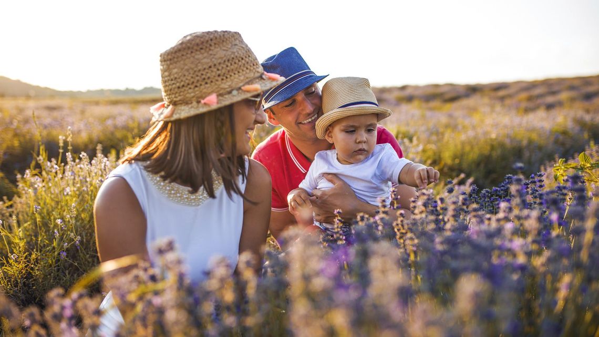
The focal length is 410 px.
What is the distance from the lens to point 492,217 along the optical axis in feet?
5.45

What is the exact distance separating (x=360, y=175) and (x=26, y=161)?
6130 mm

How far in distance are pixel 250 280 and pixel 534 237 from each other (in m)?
0.93

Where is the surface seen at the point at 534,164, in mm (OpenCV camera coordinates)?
(3814, -68, 6629)

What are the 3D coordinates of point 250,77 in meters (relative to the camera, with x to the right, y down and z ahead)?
(-0.25, -0.47, 2.10)

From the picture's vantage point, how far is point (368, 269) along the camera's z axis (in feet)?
4.16

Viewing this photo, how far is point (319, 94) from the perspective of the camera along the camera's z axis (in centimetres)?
342

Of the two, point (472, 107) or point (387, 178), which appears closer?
point (387, 178)

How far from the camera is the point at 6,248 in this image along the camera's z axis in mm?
3217

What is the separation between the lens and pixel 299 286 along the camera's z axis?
0.92 m

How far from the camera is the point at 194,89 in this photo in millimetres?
1979

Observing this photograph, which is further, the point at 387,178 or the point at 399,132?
the point at 399,132

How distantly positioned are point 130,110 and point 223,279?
14496 mm

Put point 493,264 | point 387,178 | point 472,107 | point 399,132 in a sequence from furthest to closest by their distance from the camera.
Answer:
point 472,107
point 399,132
point 387,178
point 493,264

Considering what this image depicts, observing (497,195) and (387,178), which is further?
(387,178)

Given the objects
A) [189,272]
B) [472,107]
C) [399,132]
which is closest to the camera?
[189,272]

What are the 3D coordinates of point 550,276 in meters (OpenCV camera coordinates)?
(0.79, 0.34, 1.28)

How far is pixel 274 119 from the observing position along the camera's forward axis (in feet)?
11.3

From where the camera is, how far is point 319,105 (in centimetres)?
334

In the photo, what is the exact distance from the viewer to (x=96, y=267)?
3.04m

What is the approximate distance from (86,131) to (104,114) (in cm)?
459

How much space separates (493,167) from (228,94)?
5637 millimetres

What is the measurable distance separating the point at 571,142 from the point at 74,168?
8.44 m
